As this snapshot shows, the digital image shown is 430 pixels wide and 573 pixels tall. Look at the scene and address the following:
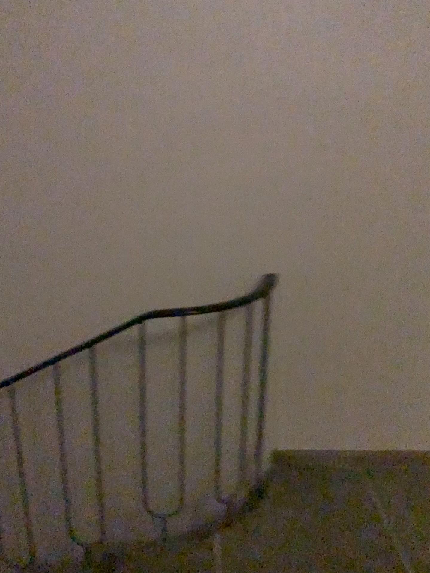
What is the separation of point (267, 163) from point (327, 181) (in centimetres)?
25

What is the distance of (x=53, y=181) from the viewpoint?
1.84 metres

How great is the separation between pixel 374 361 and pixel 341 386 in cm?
18

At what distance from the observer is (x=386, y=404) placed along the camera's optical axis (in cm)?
218

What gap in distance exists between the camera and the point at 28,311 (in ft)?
6.56

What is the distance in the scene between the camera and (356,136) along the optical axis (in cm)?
181

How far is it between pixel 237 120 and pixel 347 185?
495mm

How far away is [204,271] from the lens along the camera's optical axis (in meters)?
1.97

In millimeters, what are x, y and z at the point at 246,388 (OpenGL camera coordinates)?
(142, -453, -2139)

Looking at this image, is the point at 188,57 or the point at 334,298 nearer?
the point at 188,57

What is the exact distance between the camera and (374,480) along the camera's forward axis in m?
2.10

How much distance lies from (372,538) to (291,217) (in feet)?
4.13

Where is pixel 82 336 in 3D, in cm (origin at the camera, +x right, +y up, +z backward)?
(-56, -21, -205)

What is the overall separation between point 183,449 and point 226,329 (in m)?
0.62

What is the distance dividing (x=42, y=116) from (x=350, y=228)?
125cm

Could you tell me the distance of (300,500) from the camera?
1995 millimetres

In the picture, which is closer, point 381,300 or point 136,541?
point 136,541

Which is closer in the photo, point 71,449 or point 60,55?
point 60,55

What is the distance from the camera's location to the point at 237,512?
2123 mm

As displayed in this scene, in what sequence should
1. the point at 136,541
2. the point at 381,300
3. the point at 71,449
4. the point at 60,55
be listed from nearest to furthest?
1. the point at 60,55
2. the point at 136,541
3. the point at 381,300
4. the point at 71,449

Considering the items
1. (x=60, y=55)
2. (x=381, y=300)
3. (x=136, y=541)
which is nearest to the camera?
(x=60, y=55)

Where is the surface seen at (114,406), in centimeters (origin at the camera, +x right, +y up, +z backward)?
(-45, -54, -216)

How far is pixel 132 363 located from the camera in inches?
82.3
